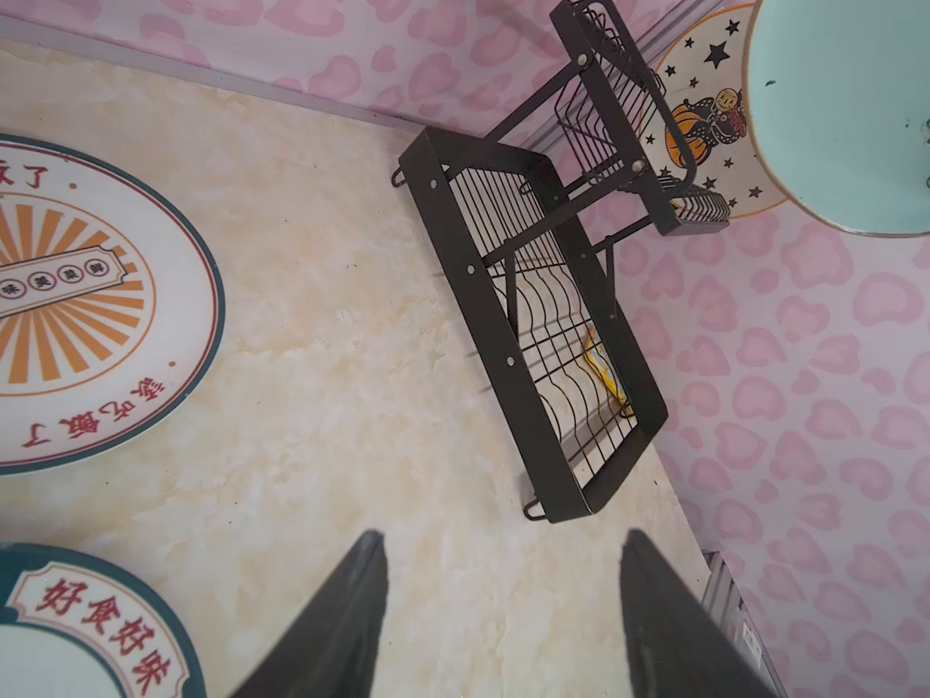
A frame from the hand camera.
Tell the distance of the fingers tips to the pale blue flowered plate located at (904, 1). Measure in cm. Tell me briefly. roughly 34.4 centimeters
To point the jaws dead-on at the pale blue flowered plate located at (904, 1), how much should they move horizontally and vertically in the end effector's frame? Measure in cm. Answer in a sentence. Shift 23.0 centimeters right and 11.8 centimeters up.
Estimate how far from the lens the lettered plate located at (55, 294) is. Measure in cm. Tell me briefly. About 25.0 centimeters.
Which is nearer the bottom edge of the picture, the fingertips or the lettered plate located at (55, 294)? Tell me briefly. The fingertips are nearer the bottom of the picture than the lettered plate located at (55, 294).
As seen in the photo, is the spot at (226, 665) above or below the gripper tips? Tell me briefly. In the photo, the spot at (226, 665) is below the gripper tips.
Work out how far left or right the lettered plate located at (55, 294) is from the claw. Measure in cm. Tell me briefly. About 24.9 centimeters left.
